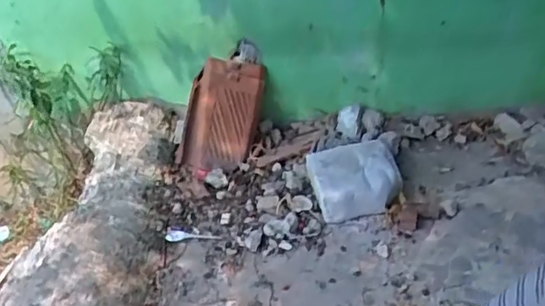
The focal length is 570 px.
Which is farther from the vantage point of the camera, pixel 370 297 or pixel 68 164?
pixel 68 164

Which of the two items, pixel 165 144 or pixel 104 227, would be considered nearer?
pixel 104 227

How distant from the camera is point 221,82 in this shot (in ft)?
5.599

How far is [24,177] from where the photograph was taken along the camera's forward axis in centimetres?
215.6

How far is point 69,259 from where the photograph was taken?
1.404 meters

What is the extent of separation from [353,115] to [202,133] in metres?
0.478

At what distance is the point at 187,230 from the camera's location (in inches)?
61.19

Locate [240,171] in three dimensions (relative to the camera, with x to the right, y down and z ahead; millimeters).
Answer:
(-94, 54, 1694)

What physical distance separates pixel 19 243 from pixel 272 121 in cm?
99.8

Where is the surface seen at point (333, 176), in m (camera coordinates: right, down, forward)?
(0.161, 0.062, 1.526)

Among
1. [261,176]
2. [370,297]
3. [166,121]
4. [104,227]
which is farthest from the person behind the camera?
[166,121]

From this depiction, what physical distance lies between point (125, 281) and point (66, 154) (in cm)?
80.7

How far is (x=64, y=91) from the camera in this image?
1841 millimetres

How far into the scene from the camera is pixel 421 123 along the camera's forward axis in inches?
70.54

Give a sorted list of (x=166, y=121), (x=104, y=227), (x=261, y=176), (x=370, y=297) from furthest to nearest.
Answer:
1. (x=166, y=121)
2. (x=261, y=176)
3. (x=104, y=227)
4. (x=370, y=297)

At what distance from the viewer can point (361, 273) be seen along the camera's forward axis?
138.7 centimetres

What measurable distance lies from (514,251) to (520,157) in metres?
0.406

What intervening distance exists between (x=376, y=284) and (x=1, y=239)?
1.435 meters

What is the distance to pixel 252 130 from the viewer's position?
6.108 ft

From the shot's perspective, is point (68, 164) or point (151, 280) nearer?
point (151, 280)

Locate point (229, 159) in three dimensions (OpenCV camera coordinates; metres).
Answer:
(-0.129, 0.019, 1.723)

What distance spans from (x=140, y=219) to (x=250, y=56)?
1.923ft

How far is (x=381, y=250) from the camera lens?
1.432 meters
